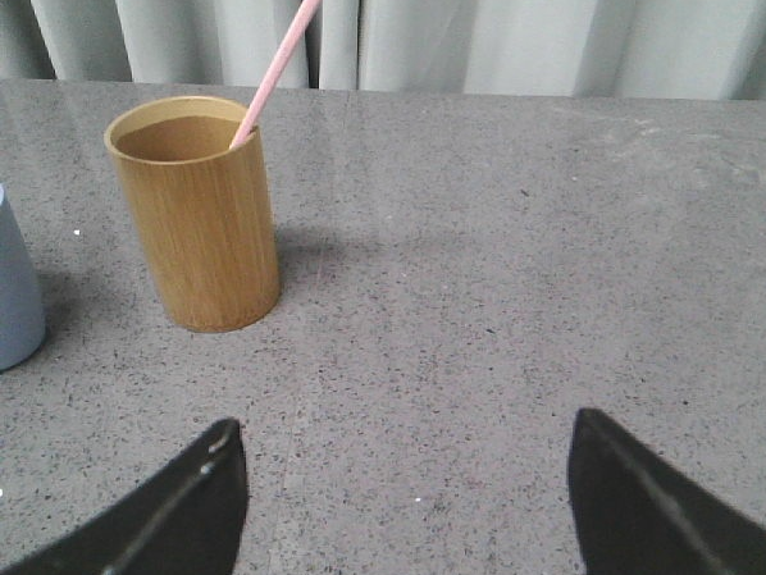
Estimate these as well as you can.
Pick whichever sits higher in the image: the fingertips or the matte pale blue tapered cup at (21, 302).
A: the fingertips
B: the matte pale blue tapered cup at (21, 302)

B

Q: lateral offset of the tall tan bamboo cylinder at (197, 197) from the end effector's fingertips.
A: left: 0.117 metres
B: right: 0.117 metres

A

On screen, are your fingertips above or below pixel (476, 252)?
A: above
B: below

B

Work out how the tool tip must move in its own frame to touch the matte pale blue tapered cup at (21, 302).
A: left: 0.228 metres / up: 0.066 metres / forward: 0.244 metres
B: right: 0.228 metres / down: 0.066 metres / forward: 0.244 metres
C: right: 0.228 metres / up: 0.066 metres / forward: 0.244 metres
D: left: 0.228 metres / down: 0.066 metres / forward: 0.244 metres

D

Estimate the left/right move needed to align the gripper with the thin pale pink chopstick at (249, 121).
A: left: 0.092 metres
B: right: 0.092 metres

A

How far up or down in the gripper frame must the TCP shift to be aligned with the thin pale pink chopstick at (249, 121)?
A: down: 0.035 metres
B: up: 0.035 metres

B

